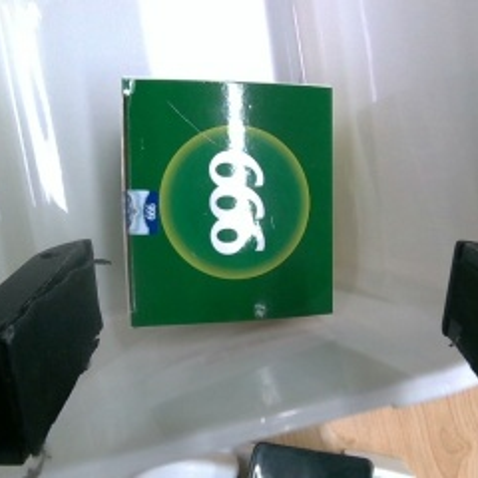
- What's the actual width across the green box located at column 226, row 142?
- Approx. 72 mm.
